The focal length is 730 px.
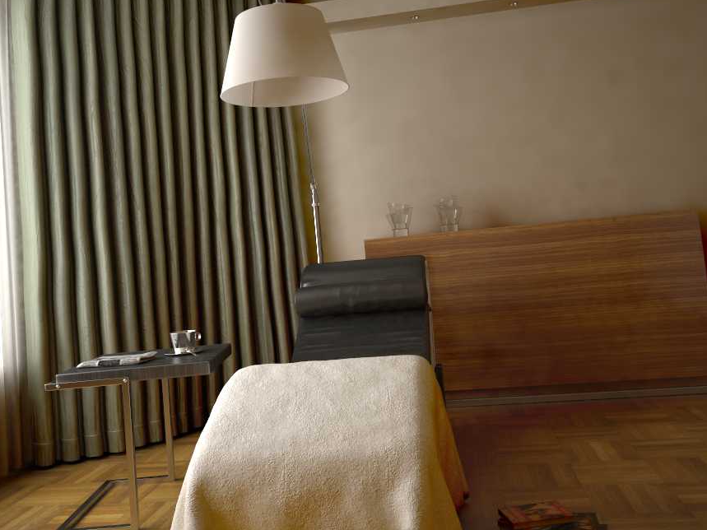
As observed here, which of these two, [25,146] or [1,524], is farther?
[25,146]

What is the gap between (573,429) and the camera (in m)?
3.24

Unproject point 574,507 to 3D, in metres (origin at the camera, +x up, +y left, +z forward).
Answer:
(-0.74, -0.68, 2.34)

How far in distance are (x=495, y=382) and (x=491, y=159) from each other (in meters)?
1.27

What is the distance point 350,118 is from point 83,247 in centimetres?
175

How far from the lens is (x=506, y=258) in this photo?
149 inches

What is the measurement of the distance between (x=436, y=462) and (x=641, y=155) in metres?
2.90

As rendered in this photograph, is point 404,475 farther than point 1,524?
No

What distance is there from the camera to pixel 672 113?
4075 mm

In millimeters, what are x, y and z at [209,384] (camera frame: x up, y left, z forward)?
(-622, 754, 3860)

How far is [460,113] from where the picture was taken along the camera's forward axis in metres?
4.23

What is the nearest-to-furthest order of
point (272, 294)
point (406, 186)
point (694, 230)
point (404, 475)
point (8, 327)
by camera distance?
point (404, 475), point (8, 327), point (694, 230), point (272, 294), point (406, 186)

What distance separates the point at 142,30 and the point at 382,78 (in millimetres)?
1432

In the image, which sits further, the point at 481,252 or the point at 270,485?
the point at 481,252

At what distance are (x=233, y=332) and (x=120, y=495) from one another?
122cm

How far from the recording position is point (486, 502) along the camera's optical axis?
245cm

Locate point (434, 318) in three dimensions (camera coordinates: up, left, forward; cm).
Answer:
(-28, -42, 384)

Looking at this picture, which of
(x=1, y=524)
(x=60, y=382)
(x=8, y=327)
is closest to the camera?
(x=60, y=382)

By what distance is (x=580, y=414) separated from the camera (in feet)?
11.4

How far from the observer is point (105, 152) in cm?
350

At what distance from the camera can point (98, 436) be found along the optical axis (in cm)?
337

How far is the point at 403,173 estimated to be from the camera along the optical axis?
4.28 metres

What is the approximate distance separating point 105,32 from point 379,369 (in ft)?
7.74
